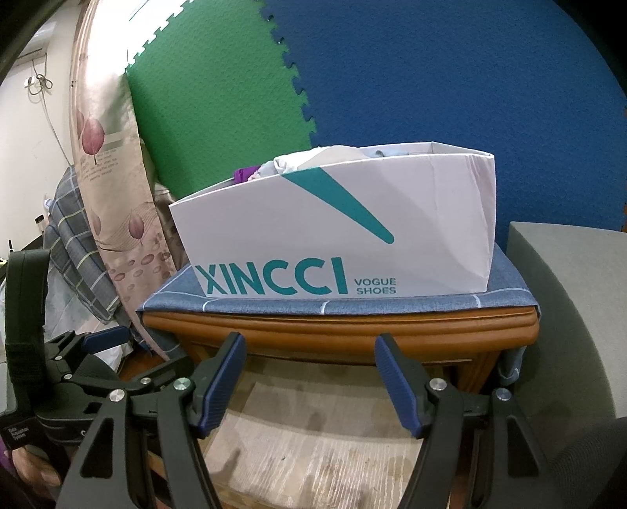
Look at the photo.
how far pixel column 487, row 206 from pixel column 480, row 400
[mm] about 131 millimetres
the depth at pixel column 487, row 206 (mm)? about 132 millimetres
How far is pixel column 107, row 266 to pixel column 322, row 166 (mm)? about 797 millimetres
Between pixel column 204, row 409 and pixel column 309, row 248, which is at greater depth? pixel column 309, row 248
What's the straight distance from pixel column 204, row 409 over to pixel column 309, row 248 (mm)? about 143 millimetres
